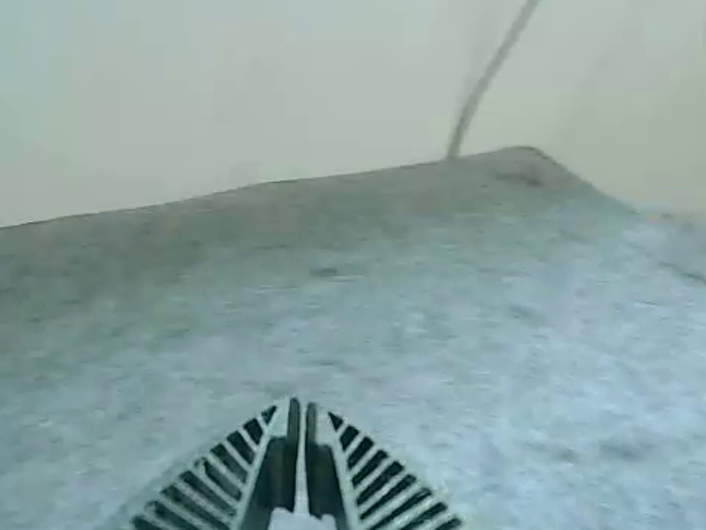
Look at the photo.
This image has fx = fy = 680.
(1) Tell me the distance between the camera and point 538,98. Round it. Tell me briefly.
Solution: 58 cm or so.
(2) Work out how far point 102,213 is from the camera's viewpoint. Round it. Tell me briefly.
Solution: Roughly 44 cm.
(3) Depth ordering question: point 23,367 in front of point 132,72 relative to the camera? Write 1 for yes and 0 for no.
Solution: 1
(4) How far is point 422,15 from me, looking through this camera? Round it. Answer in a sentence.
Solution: It's 49 cm away.
